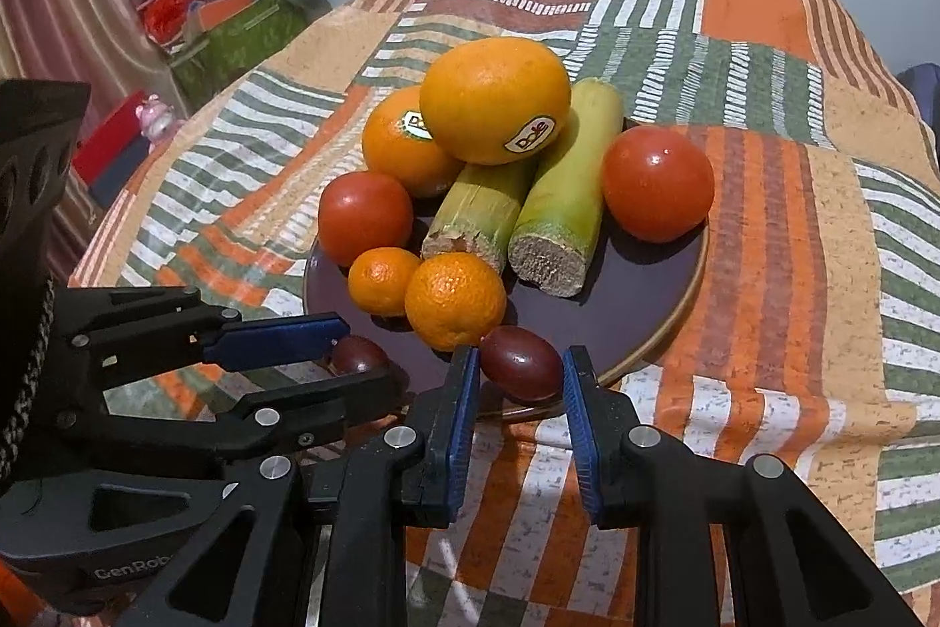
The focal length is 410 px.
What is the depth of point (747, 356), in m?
0.134
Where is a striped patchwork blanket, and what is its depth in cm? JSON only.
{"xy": [841, 340], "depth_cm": 12.8}
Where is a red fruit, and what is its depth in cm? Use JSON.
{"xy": [656, 177], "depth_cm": 14.2}
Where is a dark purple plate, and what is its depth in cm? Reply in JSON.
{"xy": [637, 291], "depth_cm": 15.4}
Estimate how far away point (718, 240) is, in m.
0.170
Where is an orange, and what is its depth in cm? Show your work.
Pixel: (456, 297)
Edge pixels: (416, 333), (489, 266)
Size in the image = √((489 − 416)² + (333 − 266)²) = 99 px
True size ≈ 3.6 cm
Depth = focal length × true size ÷ size in the image = 410 × 3.6 ÷ 99 = 14.9 cm
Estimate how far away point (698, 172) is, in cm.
14.1
